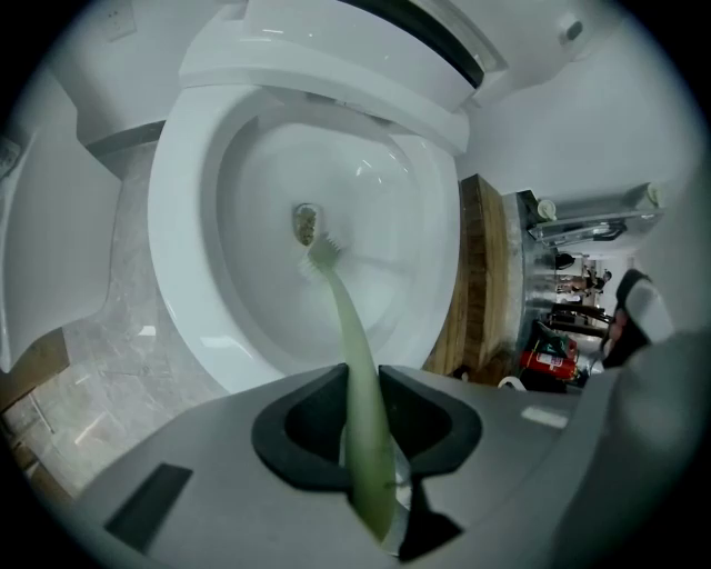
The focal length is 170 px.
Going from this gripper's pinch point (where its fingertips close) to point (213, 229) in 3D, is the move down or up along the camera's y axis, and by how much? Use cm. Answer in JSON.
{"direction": "up", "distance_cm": 10.1}

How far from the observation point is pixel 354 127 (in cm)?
22.4

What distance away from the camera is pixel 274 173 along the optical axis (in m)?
0.239

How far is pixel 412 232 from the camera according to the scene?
259mm

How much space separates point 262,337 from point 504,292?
3.740ft

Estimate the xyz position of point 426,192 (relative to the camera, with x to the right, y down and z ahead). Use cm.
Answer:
(10.6, -14.3, 23.4)

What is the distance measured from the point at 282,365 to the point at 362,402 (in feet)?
0.297

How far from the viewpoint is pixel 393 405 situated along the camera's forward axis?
3.49 inches

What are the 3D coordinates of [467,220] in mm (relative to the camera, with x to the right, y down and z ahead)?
(563, -327, 749)

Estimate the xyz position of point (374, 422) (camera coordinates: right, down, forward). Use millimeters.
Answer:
(10, 87, 87)

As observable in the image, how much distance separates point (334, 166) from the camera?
28.3 cm

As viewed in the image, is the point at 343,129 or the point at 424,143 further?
the point at 343,129

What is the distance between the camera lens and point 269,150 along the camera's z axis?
206 millimetres

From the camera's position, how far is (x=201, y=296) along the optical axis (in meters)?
0.101

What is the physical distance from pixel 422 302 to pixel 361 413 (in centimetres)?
16.4

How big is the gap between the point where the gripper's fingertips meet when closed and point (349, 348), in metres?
0.020

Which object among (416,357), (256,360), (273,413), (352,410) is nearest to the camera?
(273,413)

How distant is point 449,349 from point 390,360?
2.320 ft

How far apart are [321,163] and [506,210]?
3.702 ft

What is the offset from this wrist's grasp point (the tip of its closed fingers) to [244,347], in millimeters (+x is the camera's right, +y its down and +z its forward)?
(-100, -2, 7)

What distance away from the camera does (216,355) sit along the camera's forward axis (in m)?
0.106

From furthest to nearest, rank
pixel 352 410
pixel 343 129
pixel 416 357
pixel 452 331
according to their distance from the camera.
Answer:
pixel 452 331 → pixel 343 129 → pixel 416 357 → pixel 352 410

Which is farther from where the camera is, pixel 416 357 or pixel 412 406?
pixel 416 357

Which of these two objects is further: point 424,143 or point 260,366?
point 424,143

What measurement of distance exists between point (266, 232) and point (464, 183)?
95.9cm

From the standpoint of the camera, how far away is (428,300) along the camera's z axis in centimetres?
21.8

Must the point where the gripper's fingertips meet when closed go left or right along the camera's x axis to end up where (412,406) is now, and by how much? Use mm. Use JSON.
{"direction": "right", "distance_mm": 20}
